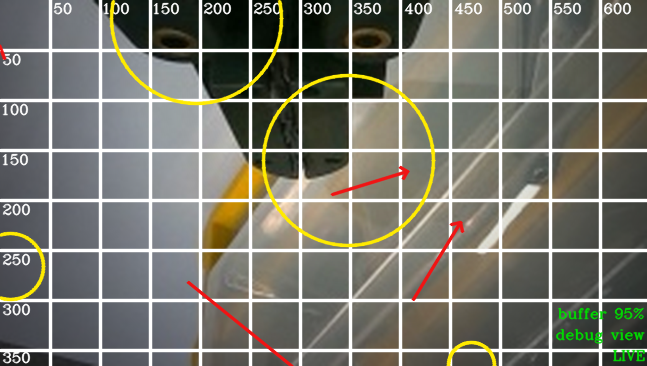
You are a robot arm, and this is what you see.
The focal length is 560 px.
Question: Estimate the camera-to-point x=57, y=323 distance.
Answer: Approx. 44.1 cm.

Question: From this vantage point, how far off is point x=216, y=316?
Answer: Approx. 30.0 cm.

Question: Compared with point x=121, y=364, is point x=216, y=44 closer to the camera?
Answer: Yes.

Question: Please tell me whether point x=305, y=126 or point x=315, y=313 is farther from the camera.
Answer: Point x=315, y=313.

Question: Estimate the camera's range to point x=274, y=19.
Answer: Approx. 8.1 cm.

